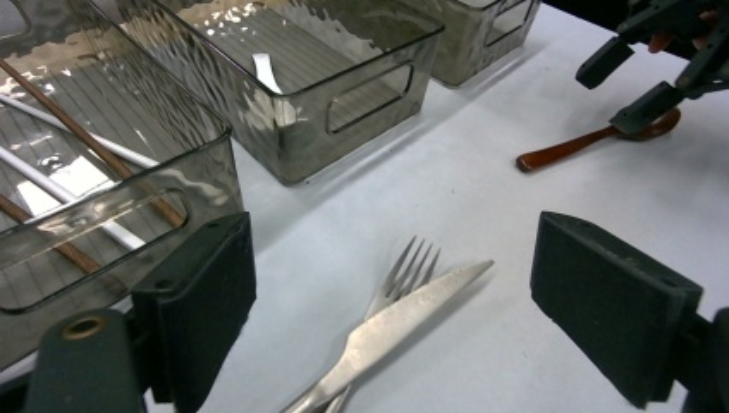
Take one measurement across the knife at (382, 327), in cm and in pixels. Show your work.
True size ≈ 1.8 cm
Endpoints: (373, 316), (396, 344)
Size in pixels = √((396 - 373)² + (344 - 316)²) = 36 px
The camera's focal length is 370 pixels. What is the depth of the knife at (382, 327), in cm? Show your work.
Distance from the camera = focal length · true size / size in pixels = 370 · 1.8 / 36 = 18.5 cm
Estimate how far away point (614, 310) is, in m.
0.07
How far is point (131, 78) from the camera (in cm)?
27.9
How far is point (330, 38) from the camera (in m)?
0.38
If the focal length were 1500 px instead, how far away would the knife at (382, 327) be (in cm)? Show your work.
Distance from the camera = focal length · true size / size in pixels = 1500 · 1.8 / 36 = 75.0 cm
